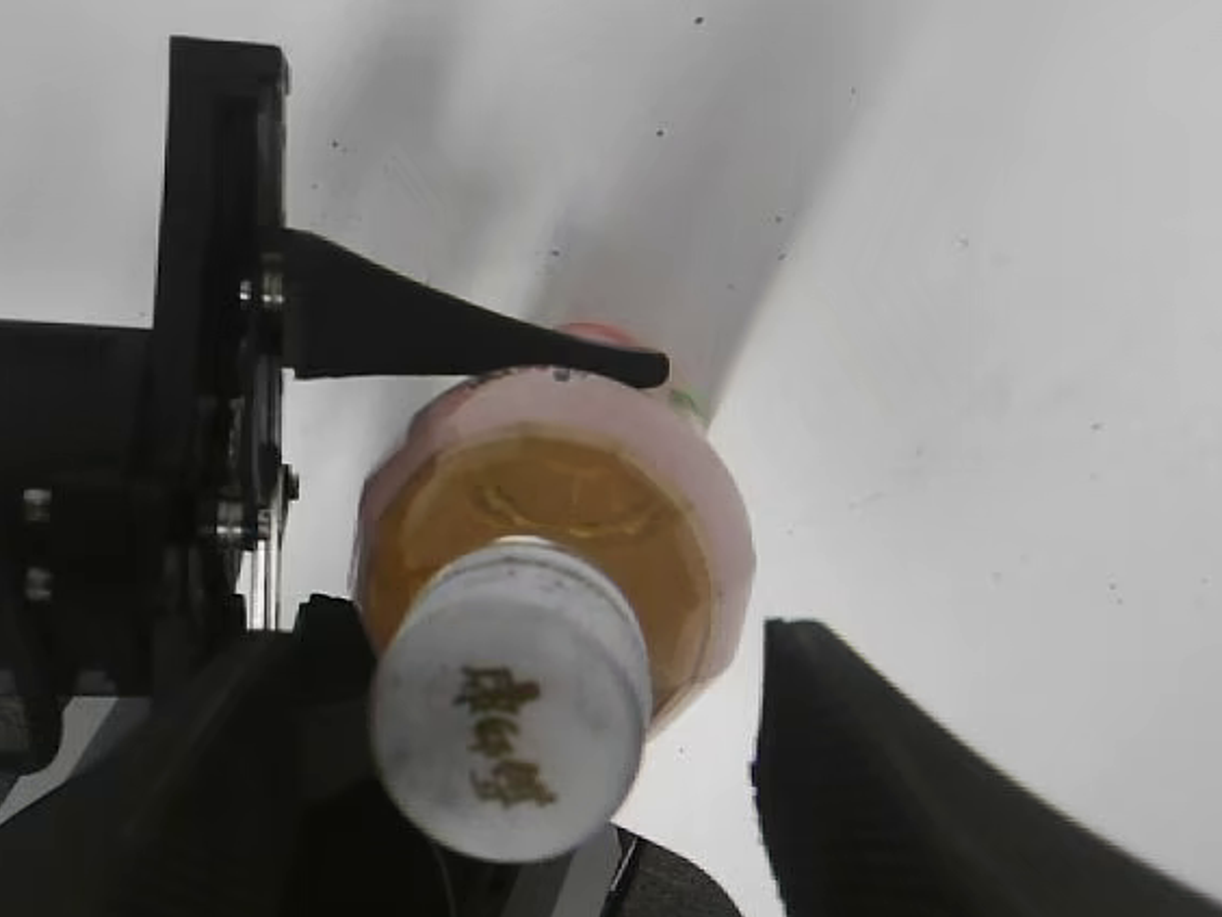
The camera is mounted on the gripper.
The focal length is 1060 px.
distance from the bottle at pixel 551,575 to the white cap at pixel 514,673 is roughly 0.012 m
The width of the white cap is 0.029 m.
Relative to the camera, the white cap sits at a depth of 0.108 m.
